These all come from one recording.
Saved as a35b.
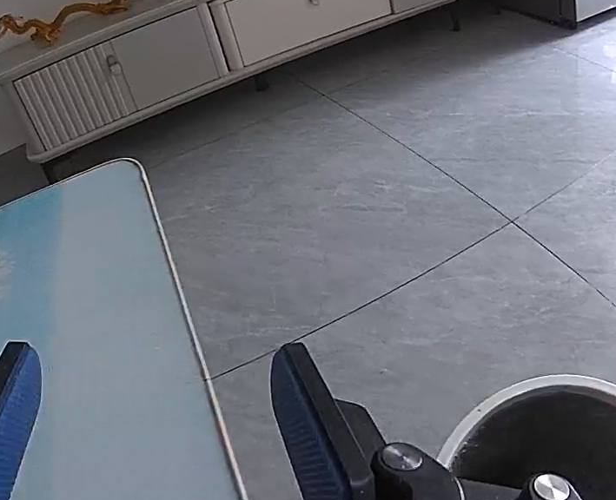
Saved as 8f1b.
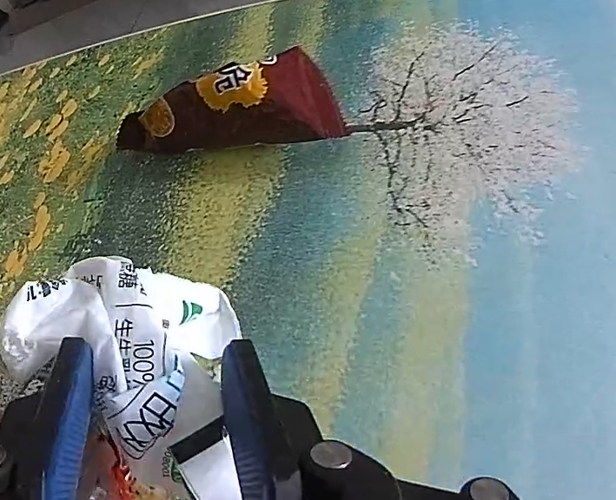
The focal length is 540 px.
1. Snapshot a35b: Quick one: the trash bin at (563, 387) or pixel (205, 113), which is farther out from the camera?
Pixel (205, 113).
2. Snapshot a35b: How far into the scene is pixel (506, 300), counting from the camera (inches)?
About 35.5 inches.
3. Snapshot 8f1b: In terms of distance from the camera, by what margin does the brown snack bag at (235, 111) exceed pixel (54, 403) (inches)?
About 5.2 inches.
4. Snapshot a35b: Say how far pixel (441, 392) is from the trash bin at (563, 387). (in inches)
About 13.4 inches.
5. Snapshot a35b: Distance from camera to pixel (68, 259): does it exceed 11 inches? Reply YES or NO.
YES.
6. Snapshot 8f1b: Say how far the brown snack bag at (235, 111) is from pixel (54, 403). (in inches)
About 6.2 inches.
